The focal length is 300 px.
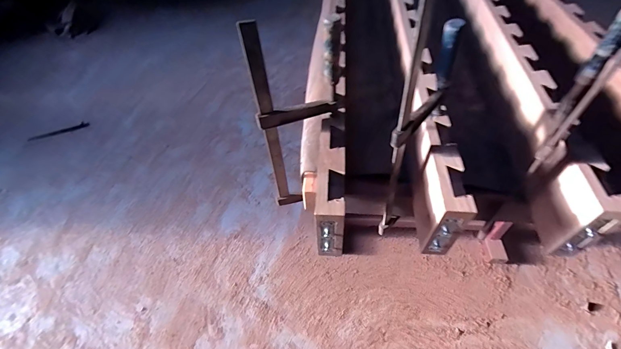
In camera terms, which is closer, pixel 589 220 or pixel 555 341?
pixel 589 220

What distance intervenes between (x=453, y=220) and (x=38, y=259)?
1889mm

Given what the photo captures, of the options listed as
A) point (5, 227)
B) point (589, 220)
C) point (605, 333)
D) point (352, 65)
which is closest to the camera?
point (589, 220)

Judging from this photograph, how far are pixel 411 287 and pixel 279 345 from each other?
590 millimetres

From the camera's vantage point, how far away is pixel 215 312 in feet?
4.141

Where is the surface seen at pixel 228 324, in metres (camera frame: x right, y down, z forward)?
(-0.338, 0.619, 1.230)

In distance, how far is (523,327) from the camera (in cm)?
115.1

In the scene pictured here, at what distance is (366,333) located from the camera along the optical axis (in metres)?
1.181

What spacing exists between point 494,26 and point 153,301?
159.3cm

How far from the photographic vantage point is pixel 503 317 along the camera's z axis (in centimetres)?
117.6

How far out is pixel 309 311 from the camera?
1248 millimetres

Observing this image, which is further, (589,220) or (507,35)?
(507,35)

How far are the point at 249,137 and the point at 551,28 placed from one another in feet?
5.026

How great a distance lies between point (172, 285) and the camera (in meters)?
1.335

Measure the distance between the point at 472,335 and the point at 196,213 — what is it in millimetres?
1353

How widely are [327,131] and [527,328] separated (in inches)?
46.65

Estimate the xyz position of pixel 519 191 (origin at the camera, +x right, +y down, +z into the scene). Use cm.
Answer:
(43.6, 3.6, 62.3)

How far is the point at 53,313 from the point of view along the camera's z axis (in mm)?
1261

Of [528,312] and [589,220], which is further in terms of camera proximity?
[528,312]

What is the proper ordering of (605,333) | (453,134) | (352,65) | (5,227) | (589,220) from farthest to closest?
(5,227)
(605,333)
(352,65)
(453,134)
(589,220)

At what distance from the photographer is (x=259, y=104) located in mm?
558

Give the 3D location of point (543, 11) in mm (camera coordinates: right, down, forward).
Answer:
(702, -491, 900)

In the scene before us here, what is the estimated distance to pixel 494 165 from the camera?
2.251 feet
